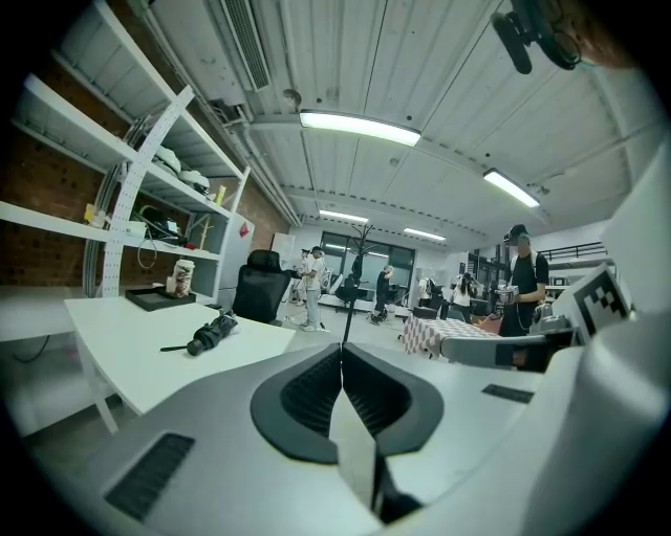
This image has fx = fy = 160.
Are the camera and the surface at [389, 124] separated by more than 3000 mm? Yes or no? no
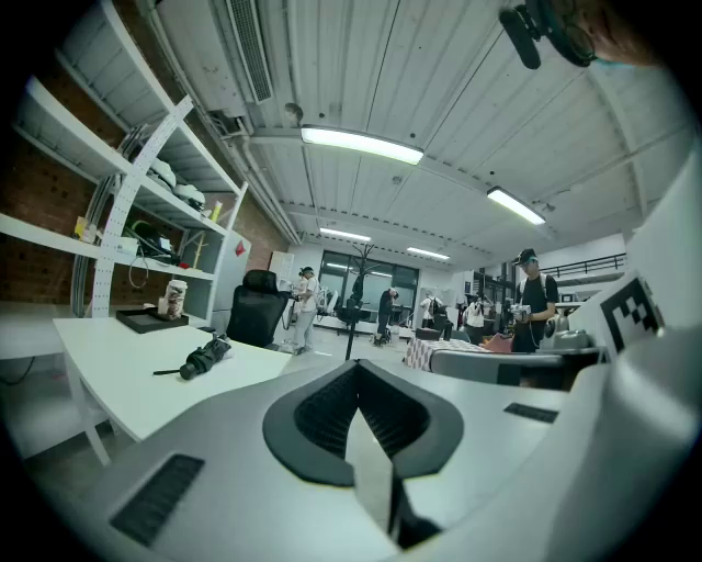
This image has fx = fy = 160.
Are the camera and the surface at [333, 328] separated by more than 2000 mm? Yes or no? yes
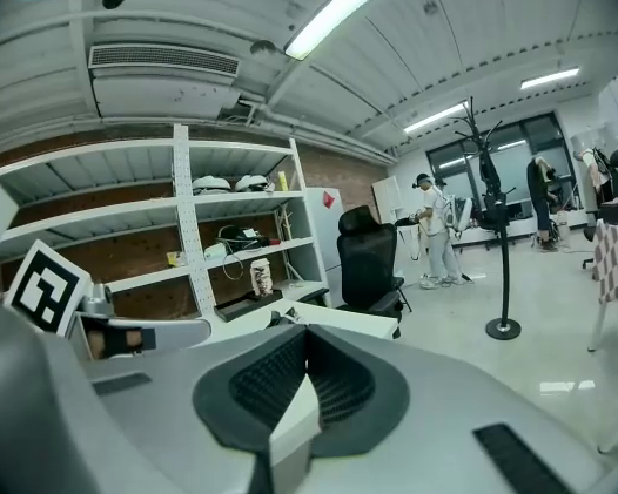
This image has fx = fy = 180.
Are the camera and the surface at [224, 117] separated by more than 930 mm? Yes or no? yes
